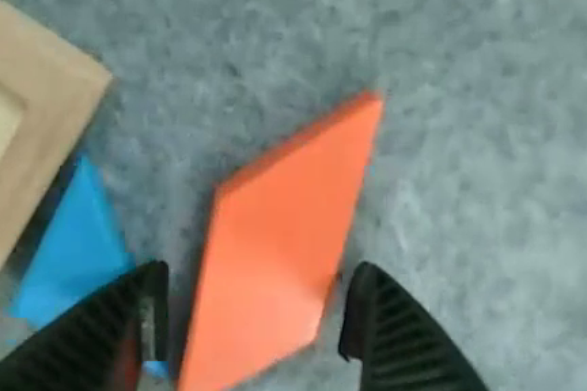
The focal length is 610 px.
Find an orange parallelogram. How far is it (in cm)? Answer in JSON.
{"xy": [277, 246], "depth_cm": 11.6}
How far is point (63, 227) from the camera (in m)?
0.116
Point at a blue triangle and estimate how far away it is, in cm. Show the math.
Pixel: (72, 249)
Edge pixels: (45, 233), (125, 271)
Span in the image = √((125 - 45)² + (271 - 233)²) = 89 px
Actual span ≈ 1.7 cm
Distance = focal length × actual span / span in the image = 610 × 1.7 / 89 = 11.7 cm
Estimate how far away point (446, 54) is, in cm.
11.3
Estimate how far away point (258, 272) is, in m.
0.118
